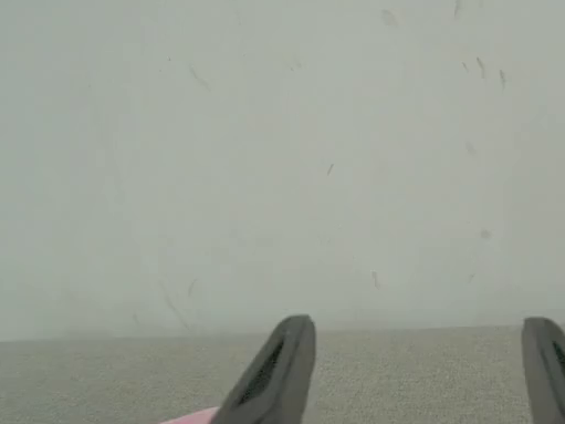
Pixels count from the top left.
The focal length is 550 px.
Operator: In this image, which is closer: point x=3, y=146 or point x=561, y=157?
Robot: Point x=561, y=157, it seems.
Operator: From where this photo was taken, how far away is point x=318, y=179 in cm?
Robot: Around 58 centimetres.
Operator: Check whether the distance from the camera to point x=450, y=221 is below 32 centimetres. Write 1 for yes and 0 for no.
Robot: 0
